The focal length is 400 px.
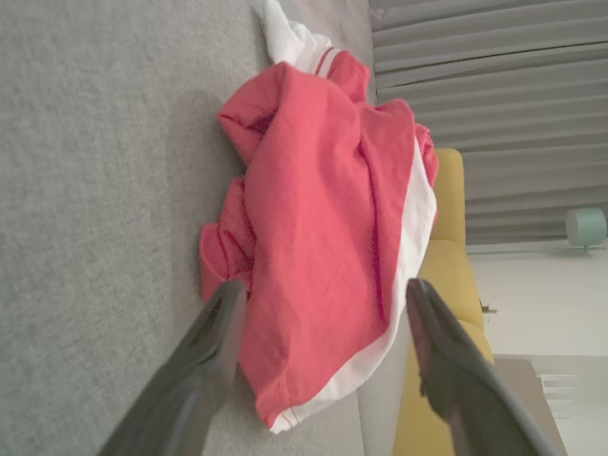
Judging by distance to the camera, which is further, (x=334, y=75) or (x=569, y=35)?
(x=569, y=35)

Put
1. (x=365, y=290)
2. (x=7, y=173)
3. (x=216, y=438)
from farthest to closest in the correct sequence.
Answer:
(x=365, y=290) → (x=216, y=438) → (x=7, y=173)

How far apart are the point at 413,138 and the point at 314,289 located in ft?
0.37

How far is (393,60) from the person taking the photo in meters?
3.51

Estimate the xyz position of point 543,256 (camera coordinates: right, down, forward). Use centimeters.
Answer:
(191.9, 22.3, 310.8)

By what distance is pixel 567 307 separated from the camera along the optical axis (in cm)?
222.2

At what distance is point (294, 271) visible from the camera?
166mm

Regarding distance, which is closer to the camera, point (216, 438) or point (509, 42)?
point (216, 438)

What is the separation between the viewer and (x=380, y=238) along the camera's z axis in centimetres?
21.8

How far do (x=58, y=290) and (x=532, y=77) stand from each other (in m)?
3.86

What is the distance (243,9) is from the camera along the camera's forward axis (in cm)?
27.0

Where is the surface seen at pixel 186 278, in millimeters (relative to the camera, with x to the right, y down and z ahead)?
(-52, 23, 181)

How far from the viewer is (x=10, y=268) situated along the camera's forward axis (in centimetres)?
11.4

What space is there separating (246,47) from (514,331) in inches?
88.19

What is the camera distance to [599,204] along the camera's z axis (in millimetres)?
3293

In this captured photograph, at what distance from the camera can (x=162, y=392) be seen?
0.07m

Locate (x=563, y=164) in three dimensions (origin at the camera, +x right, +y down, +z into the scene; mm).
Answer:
(2187, -537, 3304)

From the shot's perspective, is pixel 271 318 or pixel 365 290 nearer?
pixel 271 318

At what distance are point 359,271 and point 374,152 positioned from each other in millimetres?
69

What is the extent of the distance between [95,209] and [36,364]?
52mm

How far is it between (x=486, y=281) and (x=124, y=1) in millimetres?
2974

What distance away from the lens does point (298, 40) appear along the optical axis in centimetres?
29.5

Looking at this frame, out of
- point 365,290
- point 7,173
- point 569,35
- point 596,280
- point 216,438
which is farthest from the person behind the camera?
point 569,35
